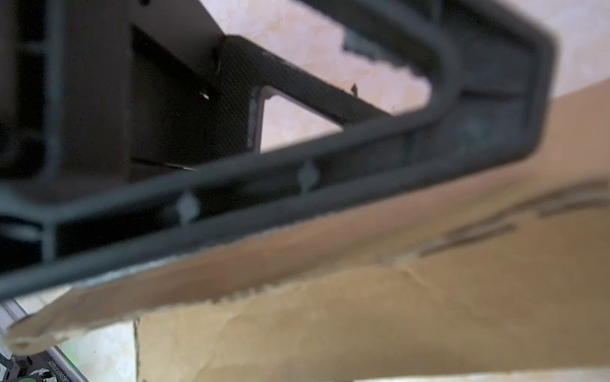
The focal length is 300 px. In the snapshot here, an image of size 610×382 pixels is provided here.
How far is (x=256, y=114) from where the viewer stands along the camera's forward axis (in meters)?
0.115

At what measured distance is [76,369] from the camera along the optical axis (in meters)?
0.334

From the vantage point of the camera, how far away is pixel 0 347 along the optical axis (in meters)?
0.402

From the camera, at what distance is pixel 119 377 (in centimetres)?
30.2

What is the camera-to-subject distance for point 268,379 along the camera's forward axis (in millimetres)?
76

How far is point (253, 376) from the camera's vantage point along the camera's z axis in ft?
0.252
